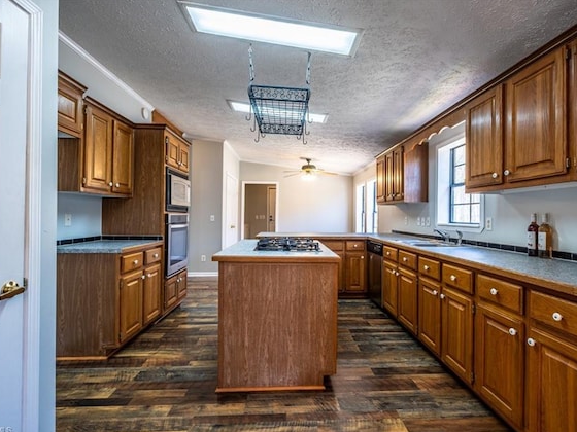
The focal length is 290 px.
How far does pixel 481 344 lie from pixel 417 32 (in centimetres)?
200

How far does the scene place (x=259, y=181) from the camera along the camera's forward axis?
760 cm

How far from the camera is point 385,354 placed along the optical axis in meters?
2.47

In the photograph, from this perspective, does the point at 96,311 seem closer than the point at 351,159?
Yes

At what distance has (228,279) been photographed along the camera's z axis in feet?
6.39

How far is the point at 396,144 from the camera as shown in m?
4.13

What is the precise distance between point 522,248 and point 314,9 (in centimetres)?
226

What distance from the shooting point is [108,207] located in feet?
10.4

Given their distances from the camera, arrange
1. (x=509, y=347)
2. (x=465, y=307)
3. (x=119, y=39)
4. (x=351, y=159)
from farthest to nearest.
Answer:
1. (x=351, y=159)
2. (x=119, y=39)
3. (x=465, y=307)
4. (x=509, y=347)

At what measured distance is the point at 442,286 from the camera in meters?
2.19

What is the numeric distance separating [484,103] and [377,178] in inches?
97.0

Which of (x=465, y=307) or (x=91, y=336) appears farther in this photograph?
(x=91, y=336)

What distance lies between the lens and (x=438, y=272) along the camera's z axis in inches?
88.0

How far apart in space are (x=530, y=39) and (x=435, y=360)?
239 cm

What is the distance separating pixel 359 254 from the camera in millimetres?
4187

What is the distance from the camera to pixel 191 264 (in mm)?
5552

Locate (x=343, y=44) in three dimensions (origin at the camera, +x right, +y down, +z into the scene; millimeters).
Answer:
(407, -1254, 2086)

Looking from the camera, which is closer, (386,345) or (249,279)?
(249,279)

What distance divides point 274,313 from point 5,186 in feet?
4.94

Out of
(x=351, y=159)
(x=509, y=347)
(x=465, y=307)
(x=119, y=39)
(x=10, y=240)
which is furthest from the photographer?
(x=351, y=159)

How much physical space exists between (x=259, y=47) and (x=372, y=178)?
4455mm

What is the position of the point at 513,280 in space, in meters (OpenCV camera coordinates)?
(1.21, 0.34, 1.49)

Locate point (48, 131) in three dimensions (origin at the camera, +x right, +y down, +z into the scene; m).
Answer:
(-1.05, -0.37, 1.30)
